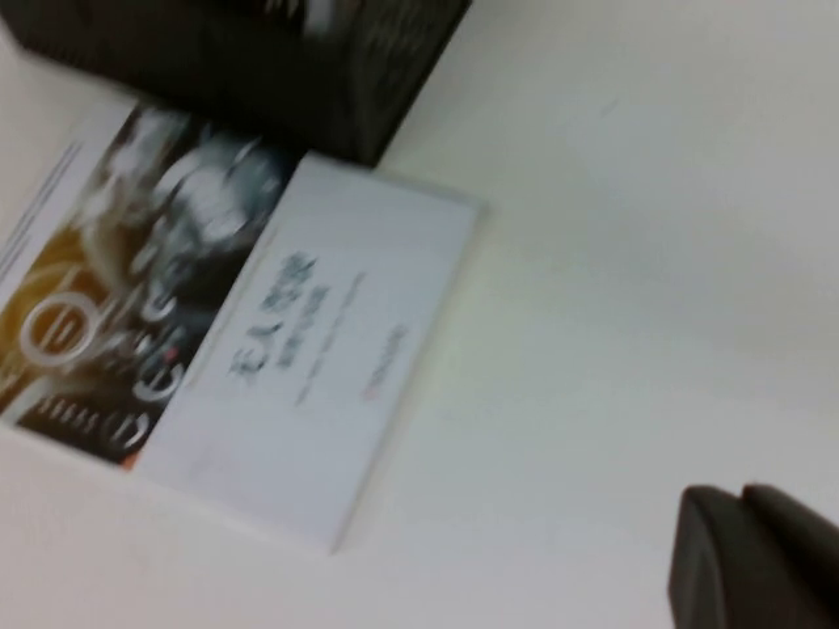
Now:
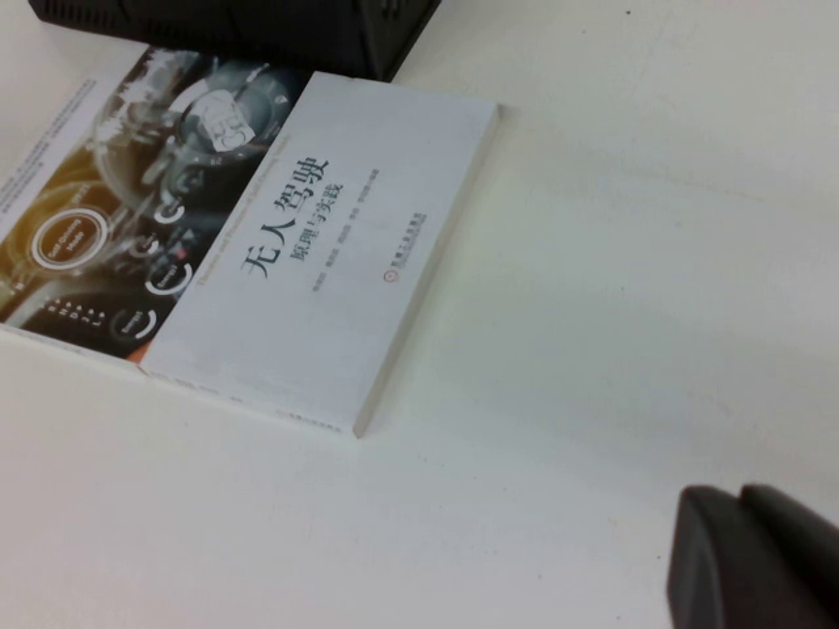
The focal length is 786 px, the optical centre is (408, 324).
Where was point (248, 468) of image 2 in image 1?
[233, 584]
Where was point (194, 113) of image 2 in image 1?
[183, 194]
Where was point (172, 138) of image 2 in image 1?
[160, 221]
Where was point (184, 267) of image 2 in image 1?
[172, 370]
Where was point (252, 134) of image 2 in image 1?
[241, 222]
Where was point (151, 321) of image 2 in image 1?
[141, 428]
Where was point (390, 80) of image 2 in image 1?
[379, 162]
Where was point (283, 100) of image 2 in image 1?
[273, 185]
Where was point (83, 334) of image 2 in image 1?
[75, 437]
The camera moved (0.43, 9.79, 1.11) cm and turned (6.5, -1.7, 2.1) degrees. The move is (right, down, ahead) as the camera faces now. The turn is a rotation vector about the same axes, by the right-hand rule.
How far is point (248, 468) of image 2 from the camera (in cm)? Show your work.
Same point in image 1: (233, 584)
Lens distortion: small
Corrected for the turn = (233, 584) rotated by (-6.5, 1.7, -2.1) degrees = (262, 691)
Shift in y = 691 − 468 = 223 px
Pixels from centre = 691 − 324 = 367 px
Depth = (focal length × move down − pixels from centre × move ahead) ÷ shift = (786 × 9.79 − 367 × 1.11) ÷ 223 = (7694.94 − 407.37) ÷ 223 = 7287.57 ÷ 223 = 32.7 cm
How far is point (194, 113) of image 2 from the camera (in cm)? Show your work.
Same point in image 1: (183, 194)
Lens distortion: small
Corrected for the turn = (183, 194) rotated by (-6.5, 1.7, -2.1) degrees = (208, 293)
Shift in y = 293 − 113 = 180 px
Pixels from centre = 293 − 324 = -31 px
Depth = (focal length × move down − pixels from centre × move ahead) ÷ shift = (786 × 9.79 − (-31) × 1.11) ÷ 180 = (7694.94 − (-34.41)) ÷ 180 = 7729.35 ÷ 180 = 42.9 cm
